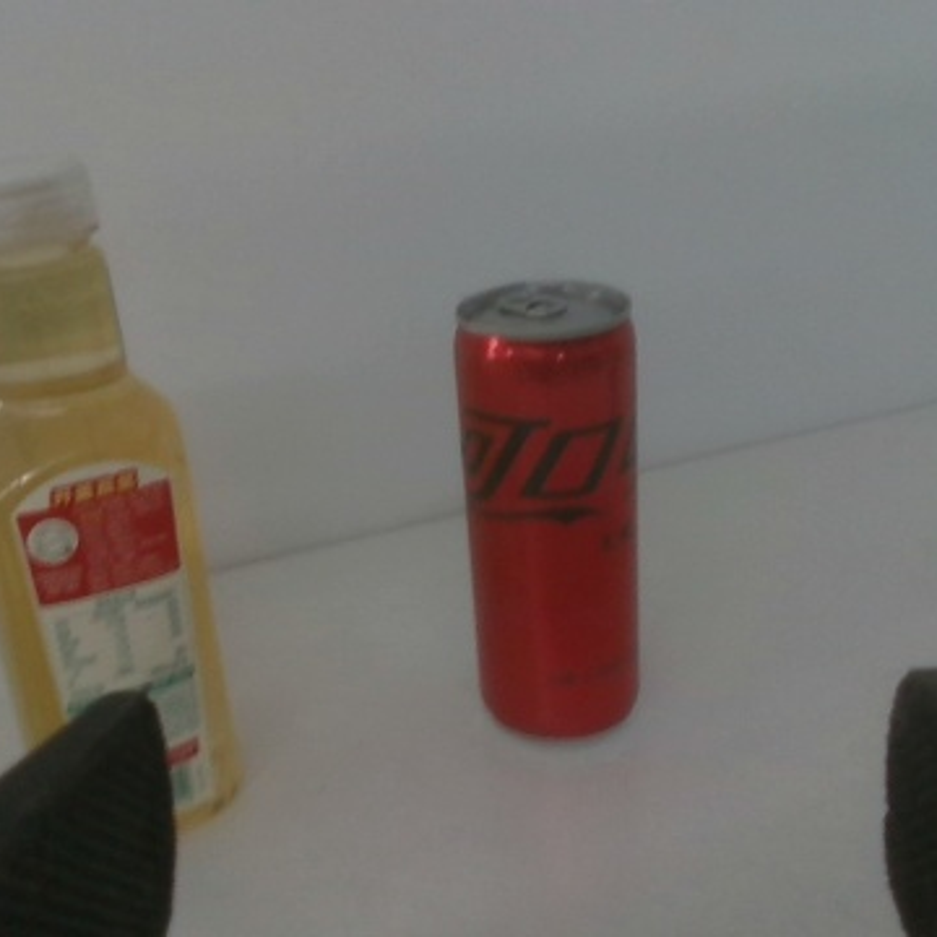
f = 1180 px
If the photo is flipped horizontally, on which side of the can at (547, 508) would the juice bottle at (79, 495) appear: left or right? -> right
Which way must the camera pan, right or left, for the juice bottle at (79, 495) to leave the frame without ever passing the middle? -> right
